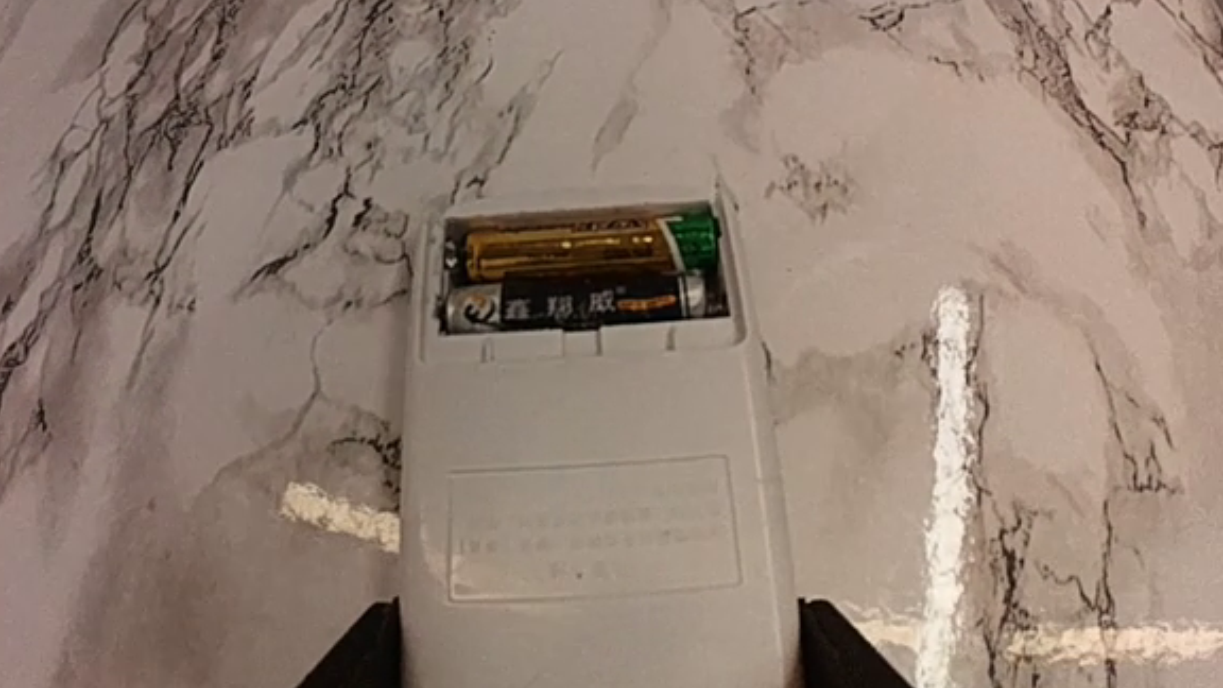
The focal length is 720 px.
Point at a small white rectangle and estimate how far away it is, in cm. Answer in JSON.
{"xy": [608, 529], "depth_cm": 8.9}
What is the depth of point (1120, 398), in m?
0.110
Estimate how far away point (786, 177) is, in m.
0.138
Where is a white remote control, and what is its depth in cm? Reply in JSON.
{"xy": [604, 610], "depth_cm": 8.3}
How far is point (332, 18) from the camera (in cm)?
17.2
